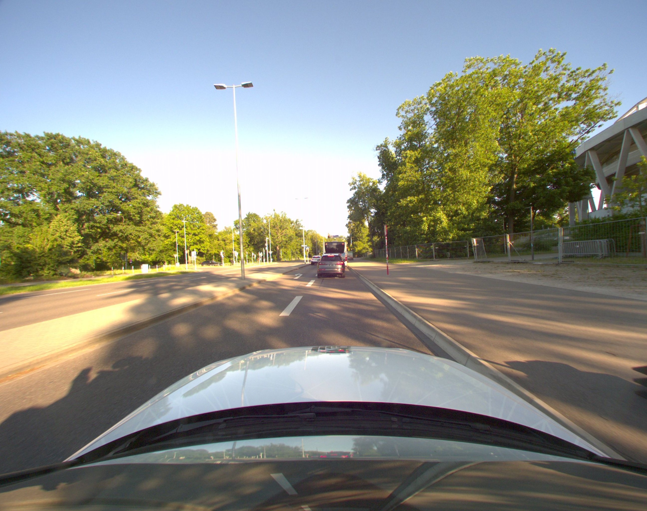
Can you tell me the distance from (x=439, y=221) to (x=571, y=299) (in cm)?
2676

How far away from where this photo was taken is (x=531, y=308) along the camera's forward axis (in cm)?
522

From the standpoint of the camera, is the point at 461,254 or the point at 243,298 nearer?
the point at 243,298

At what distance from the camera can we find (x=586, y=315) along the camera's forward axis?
14.7 ft

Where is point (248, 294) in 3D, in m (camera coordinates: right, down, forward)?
(-3.27, 1.62, 9.93)

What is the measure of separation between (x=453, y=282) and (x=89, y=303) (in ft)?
45.2

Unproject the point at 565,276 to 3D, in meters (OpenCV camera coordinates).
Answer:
(8.79, 0.84, 8.98)

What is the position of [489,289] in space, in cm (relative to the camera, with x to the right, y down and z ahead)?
(515, 112, 773)

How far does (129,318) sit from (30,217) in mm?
44037

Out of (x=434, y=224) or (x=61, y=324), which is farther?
(x=434, y=224)

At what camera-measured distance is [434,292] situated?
788 centimetres

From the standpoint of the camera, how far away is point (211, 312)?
22.0ft

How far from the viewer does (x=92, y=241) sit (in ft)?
126

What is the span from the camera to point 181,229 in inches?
3135

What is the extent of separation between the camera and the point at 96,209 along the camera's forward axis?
37827 millimetres

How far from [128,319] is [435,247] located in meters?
29.2

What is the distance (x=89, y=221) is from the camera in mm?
34815

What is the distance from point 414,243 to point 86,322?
3099 centimetres

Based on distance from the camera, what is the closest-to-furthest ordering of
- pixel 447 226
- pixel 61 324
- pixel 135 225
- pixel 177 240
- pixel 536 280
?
pixel 61 324, pixel 536 280, pixel 447 226, pixel 135 225, pixel 177 240

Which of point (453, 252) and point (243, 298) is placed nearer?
point (243, 298)

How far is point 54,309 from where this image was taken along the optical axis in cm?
773

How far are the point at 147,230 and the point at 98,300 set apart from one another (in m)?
35.6

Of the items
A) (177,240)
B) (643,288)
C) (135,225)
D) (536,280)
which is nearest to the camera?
(643,288)
